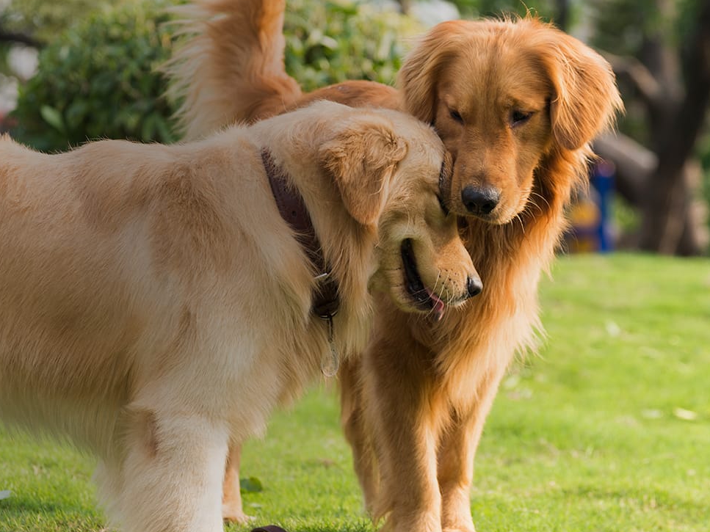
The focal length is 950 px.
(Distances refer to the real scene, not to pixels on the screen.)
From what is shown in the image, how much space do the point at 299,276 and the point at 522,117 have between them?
102 cm

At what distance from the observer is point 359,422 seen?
4405 millimetres

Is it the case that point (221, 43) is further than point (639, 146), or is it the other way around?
point (639, 146)

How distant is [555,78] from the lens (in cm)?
343

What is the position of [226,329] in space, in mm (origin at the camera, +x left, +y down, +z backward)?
(409, 201, -3026)

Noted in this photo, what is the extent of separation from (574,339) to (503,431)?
2.26 metres

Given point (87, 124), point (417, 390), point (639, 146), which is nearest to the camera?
point (417, 390)

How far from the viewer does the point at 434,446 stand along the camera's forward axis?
12.5ft

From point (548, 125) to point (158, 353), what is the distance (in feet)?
5.35

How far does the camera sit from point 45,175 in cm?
321

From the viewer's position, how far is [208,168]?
3191 millimetres

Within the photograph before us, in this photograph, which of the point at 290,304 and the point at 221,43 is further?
the point at 221,43

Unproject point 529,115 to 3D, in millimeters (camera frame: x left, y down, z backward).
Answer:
(-632, -544, -3431)

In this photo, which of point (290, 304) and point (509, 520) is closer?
point (290, 304)

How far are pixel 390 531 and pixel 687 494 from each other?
1.92 m

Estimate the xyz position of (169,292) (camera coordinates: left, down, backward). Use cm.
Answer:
(60, 9, -307)

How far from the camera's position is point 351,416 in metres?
4.44

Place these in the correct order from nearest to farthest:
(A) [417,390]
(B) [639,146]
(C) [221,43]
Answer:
1. (A) [417,390]
2. (C) [221,43]
3. (B) [639,146]

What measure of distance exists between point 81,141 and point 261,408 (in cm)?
412

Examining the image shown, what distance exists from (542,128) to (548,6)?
15.6m

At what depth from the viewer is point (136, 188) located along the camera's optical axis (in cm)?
318

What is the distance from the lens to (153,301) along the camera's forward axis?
10.1 feet

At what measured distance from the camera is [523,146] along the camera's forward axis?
3.44 metres
